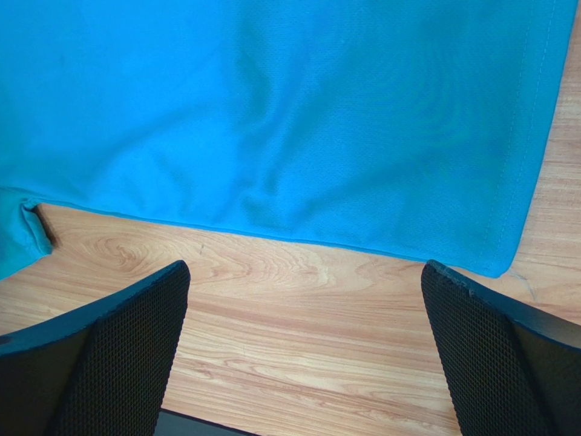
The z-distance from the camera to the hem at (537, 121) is 18.3 centimetres.
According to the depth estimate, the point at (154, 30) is 24.1 centimetres from the camera.
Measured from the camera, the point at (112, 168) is 29.4 centimetres away.
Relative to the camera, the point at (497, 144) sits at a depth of 19.3 centimetres.
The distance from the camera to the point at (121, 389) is 9.7 centimetres.
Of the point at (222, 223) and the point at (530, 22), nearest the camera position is the point at (530, 22).
